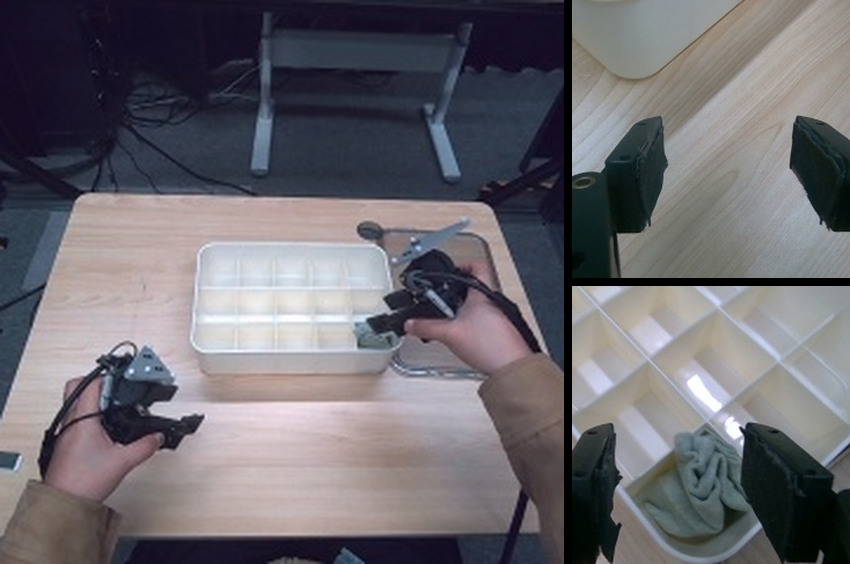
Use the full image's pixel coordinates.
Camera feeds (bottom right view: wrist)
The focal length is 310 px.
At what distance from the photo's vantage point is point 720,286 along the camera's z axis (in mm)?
287

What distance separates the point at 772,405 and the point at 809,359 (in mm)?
53

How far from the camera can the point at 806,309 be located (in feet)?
0.85

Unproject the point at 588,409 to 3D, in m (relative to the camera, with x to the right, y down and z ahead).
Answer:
(-0.080, -0.010, 0.192)

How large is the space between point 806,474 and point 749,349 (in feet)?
0.55

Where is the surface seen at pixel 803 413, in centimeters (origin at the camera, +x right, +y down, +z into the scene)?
(6.3, -0.8, 23.1)

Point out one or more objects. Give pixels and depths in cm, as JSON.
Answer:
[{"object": "crumpled pale green cloth", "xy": [696, 484], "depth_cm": 17.1}]

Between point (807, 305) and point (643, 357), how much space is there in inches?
5.36

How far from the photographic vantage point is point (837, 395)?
26.3 cm

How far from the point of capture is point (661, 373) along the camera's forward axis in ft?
0.67

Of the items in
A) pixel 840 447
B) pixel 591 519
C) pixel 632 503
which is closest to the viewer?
pixel 591 519

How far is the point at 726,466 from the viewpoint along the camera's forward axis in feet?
0.59

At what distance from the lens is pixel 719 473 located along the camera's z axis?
0.18 meters

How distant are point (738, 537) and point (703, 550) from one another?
20mm

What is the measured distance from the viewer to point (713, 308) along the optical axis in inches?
8.82

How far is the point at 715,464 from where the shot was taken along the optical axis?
0.17 meters

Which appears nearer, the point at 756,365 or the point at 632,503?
the point at 632,503

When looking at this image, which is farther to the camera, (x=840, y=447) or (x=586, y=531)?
(x=840, y=447)
